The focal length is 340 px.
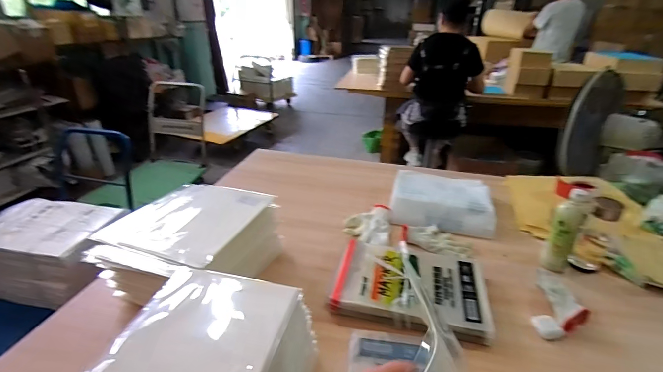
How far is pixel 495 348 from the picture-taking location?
65.3cm

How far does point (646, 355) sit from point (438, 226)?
49.3 centimetres

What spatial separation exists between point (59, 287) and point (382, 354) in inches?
61.39

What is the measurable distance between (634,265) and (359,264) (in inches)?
27.03

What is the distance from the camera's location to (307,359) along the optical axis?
22.82 inches

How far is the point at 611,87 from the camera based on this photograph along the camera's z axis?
1.215 metres

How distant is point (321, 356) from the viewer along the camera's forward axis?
65.1cm

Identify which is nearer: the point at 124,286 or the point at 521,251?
the point at 124,286

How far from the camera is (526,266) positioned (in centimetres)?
88.0

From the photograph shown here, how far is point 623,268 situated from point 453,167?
5.627ft

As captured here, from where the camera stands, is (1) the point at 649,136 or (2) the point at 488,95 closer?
(1) the point at 649,136

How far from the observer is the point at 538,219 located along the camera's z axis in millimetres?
1053

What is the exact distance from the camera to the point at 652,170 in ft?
3.556

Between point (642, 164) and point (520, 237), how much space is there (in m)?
0.523

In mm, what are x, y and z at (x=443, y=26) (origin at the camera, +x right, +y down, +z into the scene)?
(696, -988, 2096)

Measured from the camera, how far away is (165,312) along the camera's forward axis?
19.19 inches

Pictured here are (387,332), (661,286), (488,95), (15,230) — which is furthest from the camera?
(488,95)

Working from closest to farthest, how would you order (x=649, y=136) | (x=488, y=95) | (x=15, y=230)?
1. (x=649, y=136)
2. (x=15, y=230)
3. (x=488, y=95)

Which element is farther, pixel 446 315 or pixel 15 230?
pixel 15 230

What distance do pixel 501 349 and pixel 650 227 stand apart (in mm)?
686

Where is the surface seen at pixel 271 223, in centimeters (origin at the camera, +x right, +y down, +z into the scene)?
(-14.6, 9.3, 82.8)

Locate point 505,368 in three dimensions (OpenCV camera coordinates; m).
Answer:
(0.322, 0.337, 0.625)

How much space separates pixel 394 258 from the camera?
84.0 cm
